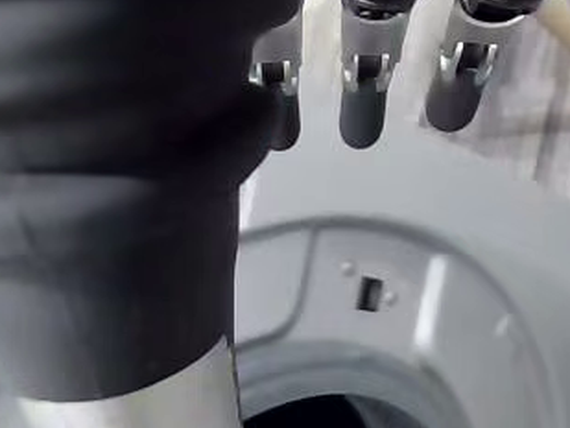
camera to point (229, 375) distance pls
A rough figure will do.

Approximately 7 centimetres.

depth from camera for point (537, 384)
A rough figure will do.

I'd estimate 39 centimetres.

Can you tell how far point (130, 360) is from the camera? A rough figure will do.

Depth: 6 centimetres.

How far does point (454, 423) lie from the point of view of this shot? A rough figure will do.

It's 33 centimetres away.

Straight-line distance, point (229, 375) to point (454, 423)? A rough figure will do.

The distance is about 31 centimetres.

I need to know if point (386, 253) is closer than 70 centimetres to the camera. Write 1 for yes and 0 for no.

1

